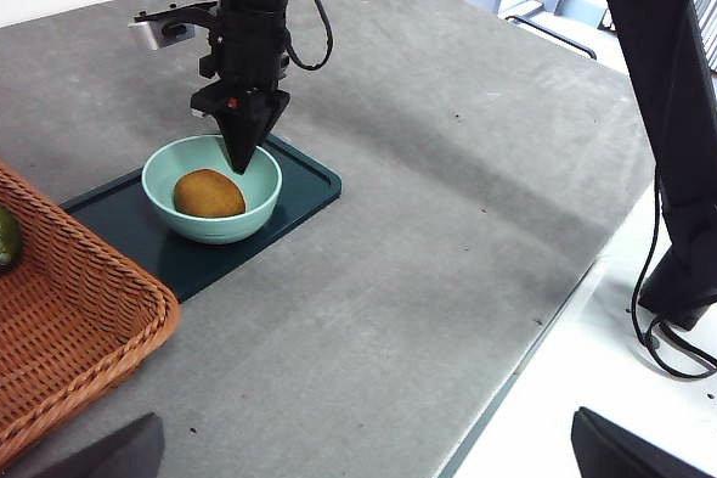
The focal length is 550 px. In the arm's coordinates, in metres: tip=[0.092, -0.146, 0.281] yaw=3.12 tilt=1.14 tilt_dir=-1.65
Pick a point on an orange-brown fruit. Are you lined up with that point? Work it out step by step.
Orange-brown fruit: at (209, 192)
Spot straight below the gripper: below the picture
Error right in the picture ≈ -0.122 m
Error up in the picture ≈ 0.350 m
Picture right, in the arm's axes = (cos(yaw), sin(yaw)) = (cos(3.12), sin(3.12)) = (-1.000, 0.022)
Picture up, in the arm's axes = (-sin(yaw), cos(yaw)) = (-0.022, -1.000)
Move = error right × picture right + error up × picture up = -0.122 × (-1.000, 0.022) + 0.350 × (-0.022, -1.000) = (0.114, -0.353) m
Goal = tip + move = (0.092, -0.146) + (0.114, -0.353) = (0.206, -0.499) m
Length of the move = √(0.114² + (-0.353)²) = 0.371 m
Lined up (within 0.02 m)? 0.371 ≥ 0.02, so no
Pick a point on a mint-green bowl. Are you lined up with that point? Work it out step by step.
Mint-green bowl: at (215, 230)
Spot straight below the gripper: below the picture
Error right in the picture ≈ -0.111 m
Error up in the picture ≈ 0.317 m
Picture right, in the arm's axes = (cos(yaw), sin(yaw)) = (cos(3.12), sin(3.12)) = (-1.000, 0.022)
Picture up, in the arm's axes = (-sin(yaw), cos(yaw)) = (-0.022, -1.000)
Move = error right × picture right + error up × picture up = -0.111 × (-1.000, 0.022) + 0.317 × (-0.022, -1.000) = (0.104, -0.319) m
Goal = tip + move = (0.092, -0.146) + (0.104, -0.319) = (0.196, -0.465) m
Length of the move = √(0.104² + (-0.319)²) = 0.336 m
Lined up (within 0.02 m)? 0.336 ≥ 0.02, so no
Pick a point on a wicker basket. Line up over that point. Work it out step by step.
Wicker basket: at (45, 330)
Spot straight below the gripper: below the picture
Error right in the picture ≈ -0.220 m
Error up in the picture ≈ 0.212 m
Picture right, in the arm's axes = (cos(yaw), sin(yaw)) = (cos(3.12), sin(3.12)) = (-1.000, 0.022)
Picture up, in the arm's axes = (-sin(yaw), cos(yaw)) = (-0.022, -1.000)
Move = error right × picture right + error up × picture up = -0.220 × (-1.000, 0.022) + 0.212 × (-0.022, -1.000) = (0.215, -0.217) m
Goal = tip + move = (0.092, -0.146) + (0.215, -0.217) = (0.307, -0.363) m
Length of the move = √(0.215² + (-0.217)²) = 0.305 m
Lined up to begin with (within 0.02 m)? 0.305 ≥ 0.02, so no
